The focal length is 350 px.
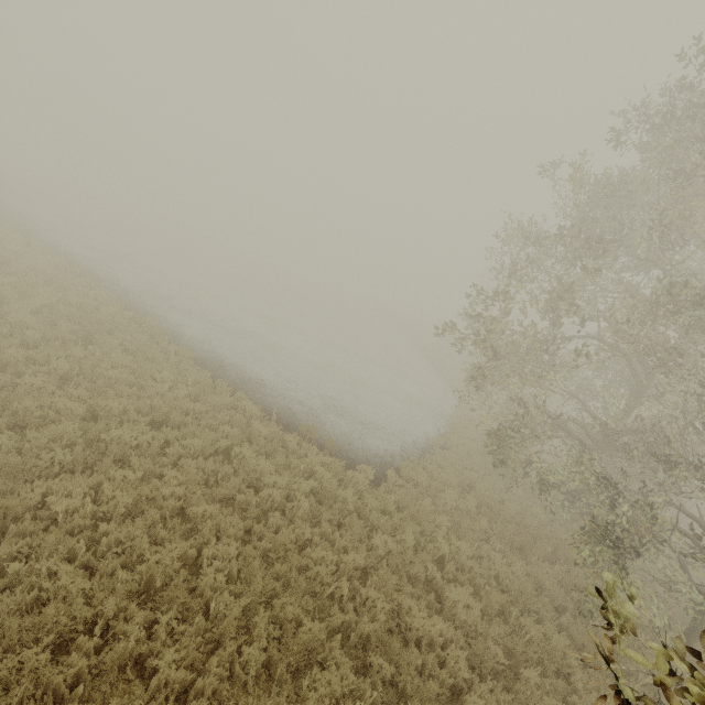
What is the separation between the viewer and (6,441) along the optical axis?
652cm

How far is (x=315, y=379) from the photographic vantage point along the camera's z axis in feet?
56.7

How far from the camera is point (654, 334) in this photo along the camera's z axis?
482 inches

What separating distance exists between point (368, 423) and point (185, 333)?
8860mm

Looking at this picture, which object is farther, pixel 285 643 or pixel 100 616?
pixel 285 643

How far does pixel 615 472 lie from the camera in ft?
52.4

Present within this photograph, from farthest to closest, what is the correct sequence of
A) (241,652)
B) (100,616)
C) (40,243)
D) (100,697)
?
1. (40,243)
2. (241,652)
3. (100,616)
4. (100,697)

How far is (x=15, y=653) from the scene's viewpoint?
3.76m

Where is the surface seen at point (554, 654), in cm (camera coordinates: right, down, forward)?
(402, 601, 701)

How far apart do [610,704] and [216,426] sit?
9.88m

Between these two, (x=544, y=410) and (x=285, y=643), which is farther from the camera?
(x=544, y=410)

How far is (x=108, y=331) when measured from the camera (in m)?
12.5

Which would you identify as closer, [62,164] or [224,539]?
[224,539]

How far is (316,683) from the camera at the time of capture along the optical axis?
195 inches

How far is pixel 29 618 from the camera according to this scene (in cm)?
432

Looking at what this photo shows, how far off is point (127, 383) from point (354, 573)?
7750mm

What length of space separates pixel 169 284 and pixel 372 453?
54.4 feet

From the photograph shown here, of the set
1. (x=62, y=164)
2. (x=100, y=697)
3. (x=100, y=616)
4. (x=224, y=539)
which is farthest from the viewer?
(x=62, y=164)

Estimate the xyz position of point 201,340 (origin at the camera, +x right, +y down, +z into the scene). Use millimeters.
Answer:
(-6596, -504, 15352)

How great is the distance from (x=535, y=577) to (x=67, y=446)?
11406 mm

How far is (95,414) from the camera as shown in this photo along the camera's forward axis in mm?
8430
